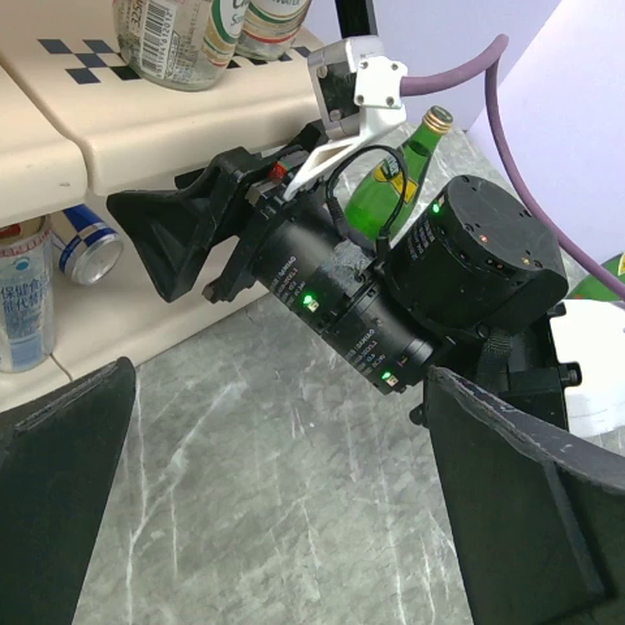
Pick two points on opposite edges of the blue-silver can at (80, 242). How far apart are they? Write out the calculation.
True size ~ 4.9 cm
Edge pixels: (59, 268), (101, 219)
Apparent size = sqrt((101 - 59)**2 + (268 - 219)**2) = 65 px
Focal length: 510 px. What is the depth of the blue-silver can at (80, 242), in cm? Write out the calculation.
Distance from the camera = focal length * true size / apparent size = 510 * 4.9 / 65 = 38.4 cm
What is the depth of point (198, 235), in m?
0.264
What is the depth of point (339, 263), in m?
0.267
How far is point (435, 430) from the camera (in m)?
0.140
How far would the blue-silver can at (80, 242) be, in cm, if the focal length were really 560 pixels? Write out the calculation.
Distance from the camera = focal length * true size / apparent size = 560 * 4.9 / 65 = 42.2 cm
